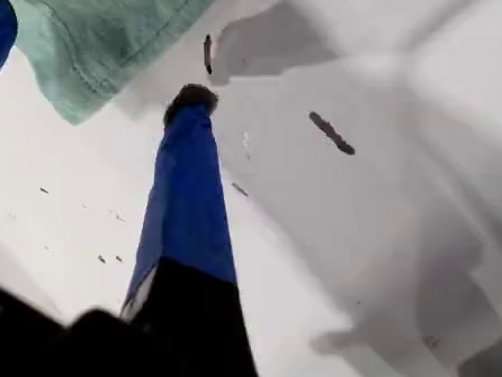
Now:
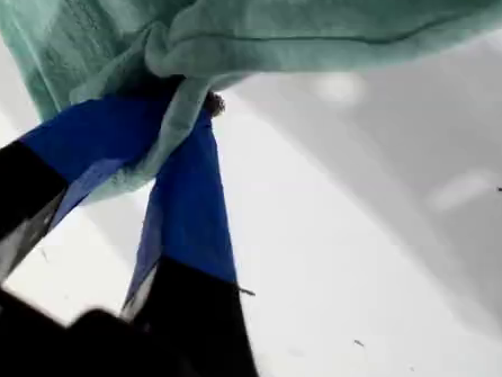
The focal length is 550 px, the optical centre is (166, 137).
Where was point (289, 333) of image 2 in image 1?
[13, 206]
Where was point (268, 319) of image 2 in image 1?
out of view
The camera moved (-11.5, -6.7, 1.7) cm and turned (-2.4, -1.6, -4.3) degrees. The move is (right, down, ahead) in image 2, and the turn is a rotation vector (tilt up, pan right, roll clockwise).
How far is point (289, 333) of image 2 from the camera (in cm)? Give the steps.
In image 1: (13, 206)
Lens distortion: small
Without the rotation = (13, 206) rotated by (2.4, 1.6, 4.3) degrees = (26, 171)
Parallax in x = 26 - 289 = -263 px
Pixels from centre = 26 - 166 = -140 px
Depth = (focal length * move right - pixels from centre * move ahead) / parallax = (550 * (-11.5) - (-140) * 1.7) / (-263) = (-6325 - (-238)) / (-263) = -6087 / (-263) = 23.1 cm
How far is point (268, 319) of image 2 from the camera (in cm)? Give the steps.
In image 1: out of view, so can't triangulate
Depth: about 23.4 cm
